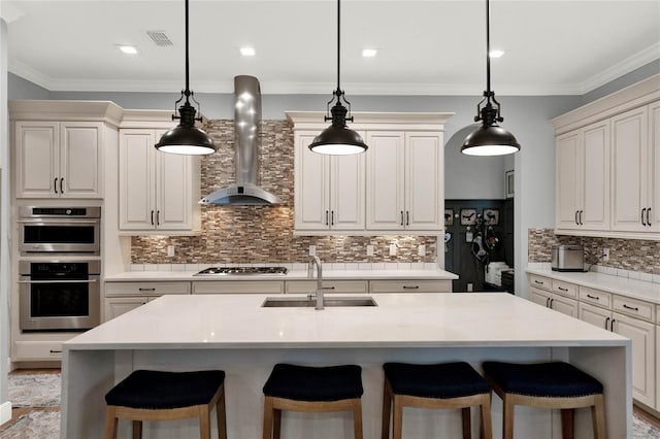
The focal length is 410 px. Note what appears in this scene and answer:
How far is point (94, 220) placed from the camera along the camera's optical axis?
3936 mm

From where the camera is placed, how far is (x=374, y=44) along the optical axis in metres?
3.54

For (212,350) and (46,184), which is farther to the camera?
(46,184)

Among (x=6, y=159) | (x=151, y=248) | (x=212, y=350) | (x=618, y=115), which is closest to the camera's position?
(x=212, y=350)

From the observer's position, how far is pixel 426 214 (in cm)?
429

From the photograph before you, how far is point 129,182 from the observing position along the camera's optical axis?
416 centimetres

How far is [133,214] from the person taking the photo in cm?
416

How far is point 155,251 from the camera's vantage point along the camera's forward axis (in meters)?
4.52

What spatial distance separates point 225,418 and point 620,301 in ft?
9.88

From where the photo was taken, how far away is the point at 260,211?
4.55 m

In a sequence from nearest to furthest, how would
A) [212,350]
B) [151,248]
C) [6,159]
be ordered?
[212,350], [6,159], [151,248]

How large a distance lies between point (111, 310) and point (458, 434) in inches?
129

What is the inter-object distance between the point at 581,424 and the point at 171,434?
84.6 inches

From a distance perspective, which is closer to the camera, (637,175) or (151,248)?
(637,175)

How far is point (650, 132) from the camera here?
10.7 ft

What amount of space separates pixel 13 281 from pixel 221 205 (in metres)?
2.03

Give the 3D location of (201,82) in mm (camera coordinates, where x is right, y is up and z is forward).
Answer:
(-1392, 1481, 4449)

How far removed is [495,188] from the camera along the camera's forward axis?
6734 millimetres

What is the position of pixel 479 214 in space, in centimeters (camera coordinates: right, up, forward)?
(246, 8, 677)

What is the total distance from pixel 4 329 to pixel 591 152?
5.22 metres

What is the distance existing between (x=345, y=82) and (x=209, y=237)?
225 centimetres

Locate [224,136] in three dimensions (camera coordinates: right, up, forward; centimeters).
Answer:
(-117, 92, 453)

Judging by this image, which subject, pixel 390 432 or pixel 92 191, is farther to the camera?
pixel 92 191
